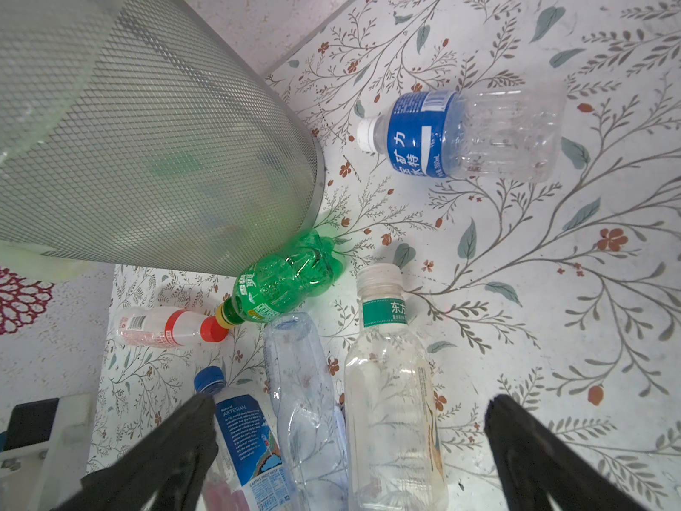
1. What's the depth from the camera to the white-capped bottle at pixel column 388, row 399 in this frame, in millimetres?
198 millimetres
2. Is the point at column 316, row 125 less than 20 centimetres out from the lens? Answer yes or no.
No
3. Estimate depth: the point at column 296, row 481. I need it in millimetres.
270 millimetres
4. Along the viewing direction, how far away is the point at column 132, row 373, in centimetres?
52.1 centimetres
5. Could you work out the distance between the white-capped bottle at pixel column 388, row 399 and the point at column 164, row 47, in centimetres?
26.5 centimetres
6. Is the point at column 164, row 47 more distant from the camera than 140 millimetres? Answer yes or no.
Yes
